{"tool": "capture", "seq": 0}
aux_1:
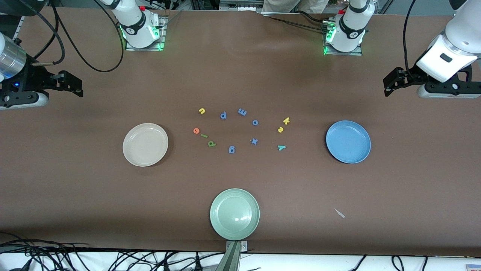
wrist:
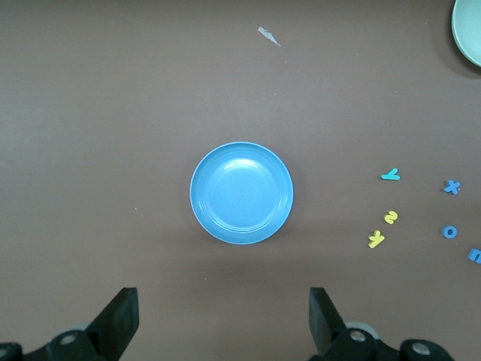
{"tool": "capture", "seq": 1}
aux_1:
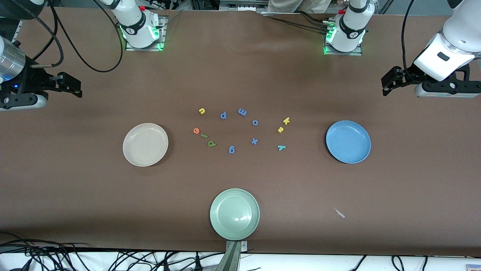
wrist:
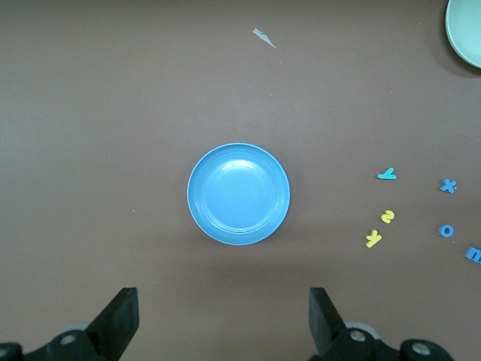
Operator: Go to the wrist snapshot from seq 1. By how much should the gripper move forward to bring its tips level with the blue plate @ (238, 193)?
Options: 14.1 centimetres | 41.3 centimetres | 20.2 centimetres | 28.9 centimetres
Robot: 41.3 centimetres
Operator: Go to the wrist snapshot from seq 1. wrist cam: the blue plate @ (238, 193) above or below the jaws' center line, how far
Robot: 0.7 centimetres up
